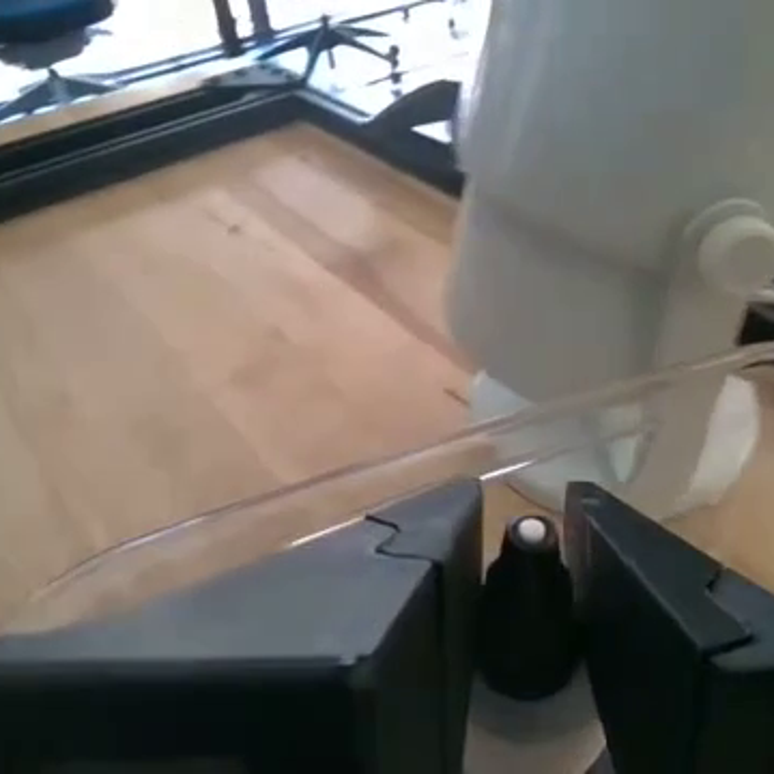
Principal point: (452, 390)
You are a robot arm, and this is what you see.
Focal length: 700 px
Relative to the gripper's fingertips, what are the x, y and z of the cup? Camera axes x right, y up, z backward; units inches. [1.4, 2.5, -1.8]
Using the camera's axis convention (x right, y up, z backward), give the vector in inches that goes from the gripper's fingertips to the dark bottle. [-0.1, -0.4, 0.9]
